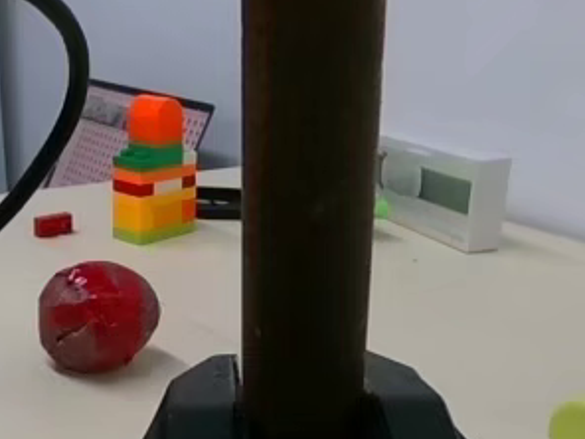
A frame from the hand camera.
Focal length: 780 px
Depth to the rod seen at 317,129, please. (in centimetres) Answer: Around 7.0 cm
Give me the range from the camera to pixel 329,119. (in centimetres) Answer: Around 7.0 cm
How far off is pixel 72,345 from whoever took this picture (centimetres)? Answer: Around 37.3 cm
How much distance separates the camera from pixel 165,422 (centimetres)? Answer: Around 7.3 cm
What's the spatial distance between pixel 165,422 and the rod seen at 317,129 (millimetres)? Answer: Around 31 mm
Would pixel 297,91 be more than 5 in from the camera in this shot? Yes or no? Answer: No
